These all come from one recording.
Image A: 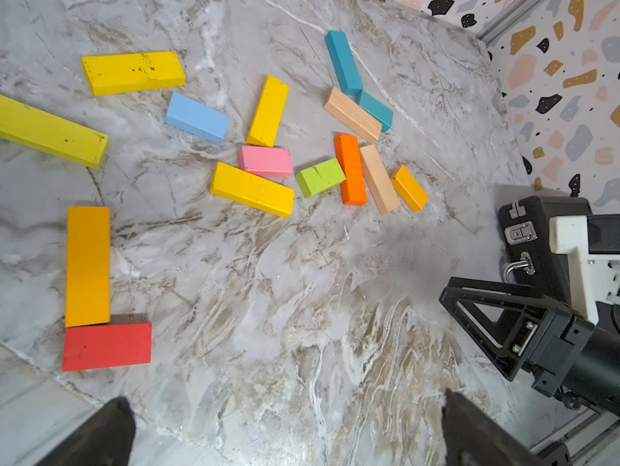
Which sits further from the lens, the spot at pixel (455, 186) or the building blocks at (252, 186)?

spot at pixel (455, 186)

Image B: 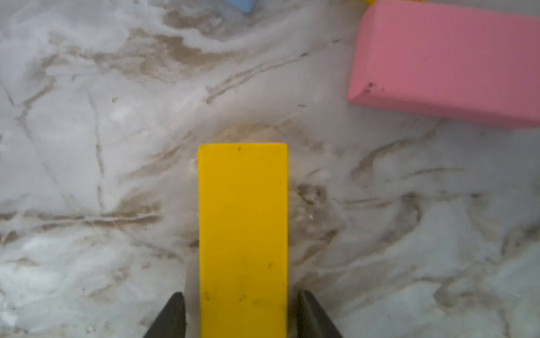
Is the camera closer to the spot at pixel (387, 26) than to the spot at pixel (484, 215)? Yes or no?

Yes.

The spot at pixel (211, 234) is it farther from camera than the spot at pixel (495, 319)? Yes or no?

No.

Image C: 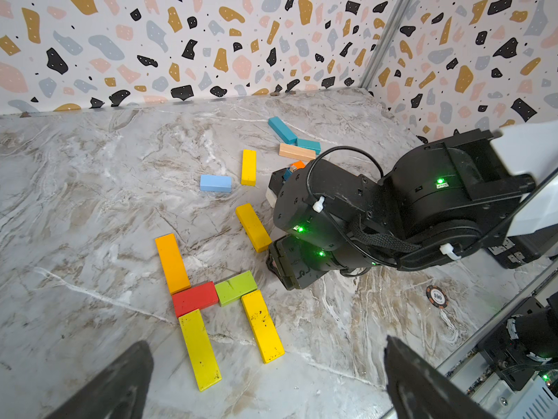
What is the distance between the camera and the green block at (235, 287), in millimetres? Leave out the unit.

350

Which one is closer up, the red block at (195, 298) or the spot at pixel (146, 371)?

spot at pixel (146, 371)

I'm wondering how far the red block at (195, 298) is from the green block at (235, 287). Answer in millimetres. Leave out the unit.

59

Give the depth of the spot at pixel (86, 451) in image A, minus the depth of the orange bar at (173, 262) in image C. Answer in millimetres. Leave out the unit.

-278

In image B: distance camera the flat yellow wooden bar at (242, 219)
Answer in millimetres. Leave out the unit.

82

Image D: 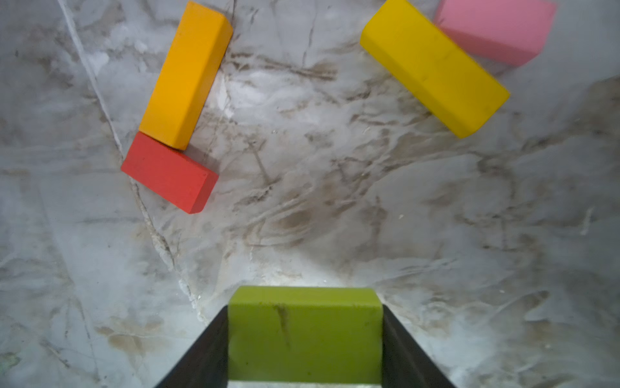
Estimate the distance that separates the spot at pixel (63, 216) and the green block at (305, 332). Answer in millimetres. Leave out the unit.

219

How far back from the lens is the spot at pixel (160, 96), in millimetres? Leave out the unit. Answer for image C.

585

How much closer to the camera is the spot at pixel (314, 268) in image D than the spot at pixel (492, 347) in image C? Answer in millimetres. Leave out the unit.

247

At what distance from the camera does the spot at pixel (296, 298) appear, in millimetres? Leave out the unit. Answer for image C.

376

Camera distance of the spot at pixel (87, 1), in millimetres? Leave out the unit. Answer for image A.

306

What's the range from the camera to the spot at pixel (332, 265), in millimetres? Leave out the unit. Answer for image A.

376

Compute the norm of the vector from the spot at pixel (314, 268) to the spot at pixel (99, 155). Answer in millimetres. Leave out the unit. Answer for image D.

186

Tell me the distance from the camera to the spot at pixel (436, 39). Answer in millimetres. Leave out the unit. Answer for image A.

655

